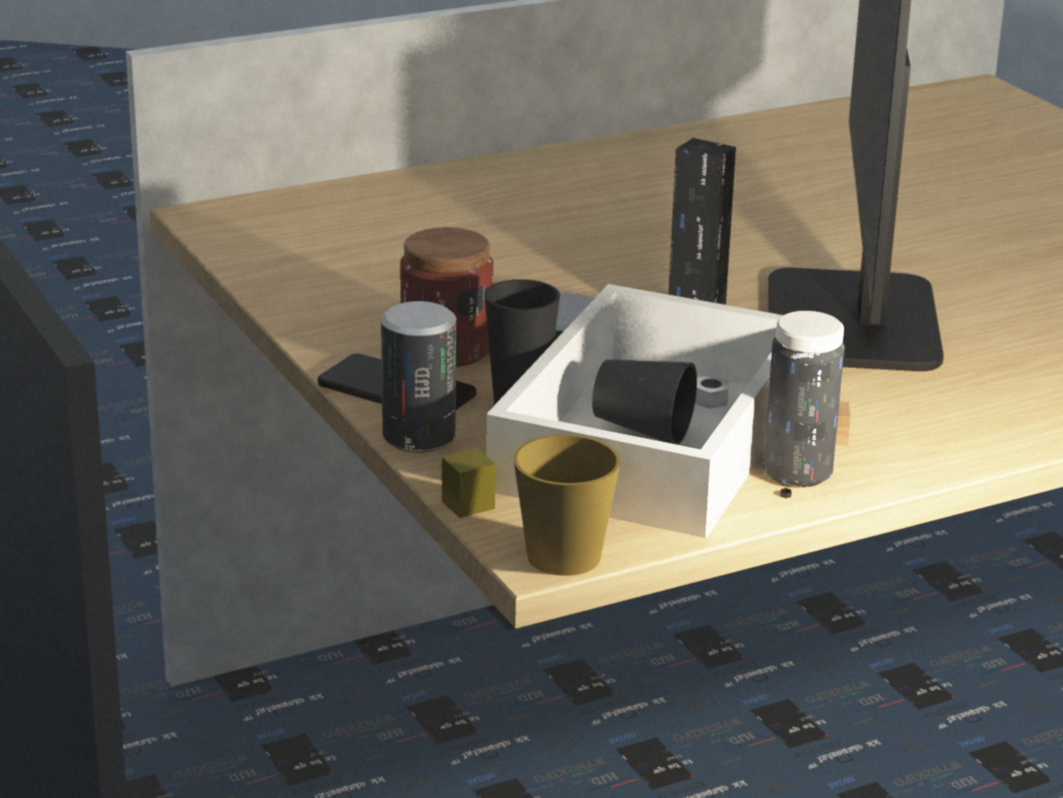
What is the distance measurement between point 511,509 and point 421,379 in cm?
14.6

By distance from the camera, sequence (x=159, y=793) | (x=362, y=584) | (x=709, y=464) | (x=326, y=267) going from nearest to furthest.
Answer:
(x=709, y=464) < (x=326, y=267) < (x=159, y=793) < (x=362, y=584)

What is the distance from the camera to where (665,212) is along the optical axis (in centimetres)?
253.6

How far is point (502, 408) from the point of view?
1.930 m

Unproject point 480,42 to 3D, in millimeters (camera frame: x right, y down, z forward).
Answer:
(-59, -415, 2622)

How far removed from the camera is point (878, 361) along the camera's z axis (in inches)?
85.82

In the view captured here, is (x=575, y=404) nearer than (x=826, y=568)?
Yes

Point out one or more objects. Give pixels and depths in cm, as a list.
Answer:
- nut (711, 391): 209.0 cm
- can (418, 376): 197.4 cm

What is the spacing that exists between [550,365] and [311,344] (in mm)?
305

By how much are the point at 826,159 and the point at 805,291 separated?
0.419m

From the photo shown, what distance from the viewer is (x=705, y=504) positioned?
187.4 centimetres

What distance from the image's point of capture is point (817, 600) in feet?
9.865

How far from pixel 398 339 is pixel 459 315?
0.609 feet

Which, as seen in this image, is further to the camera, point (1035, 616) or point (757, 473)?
point (1035, 616)

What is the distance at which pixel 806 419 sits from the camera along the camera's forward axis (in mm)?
1933

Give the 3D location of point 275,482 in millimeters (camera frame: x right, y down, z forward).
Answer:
(-312, 102, 2743)

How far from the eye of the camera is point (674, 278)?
2.217 metres

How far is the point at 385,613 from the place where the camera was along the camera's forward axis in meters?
2.904
